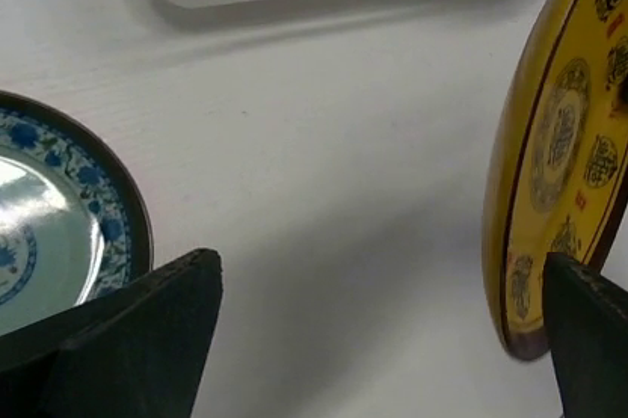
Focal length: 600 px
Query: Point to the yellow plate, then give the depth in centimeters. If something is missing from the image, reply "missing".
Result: (569, 132), 22 centimetres
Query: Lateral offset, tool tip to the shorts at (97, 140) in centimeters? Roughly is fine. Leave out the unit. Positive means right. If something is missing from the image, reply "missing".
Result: missing
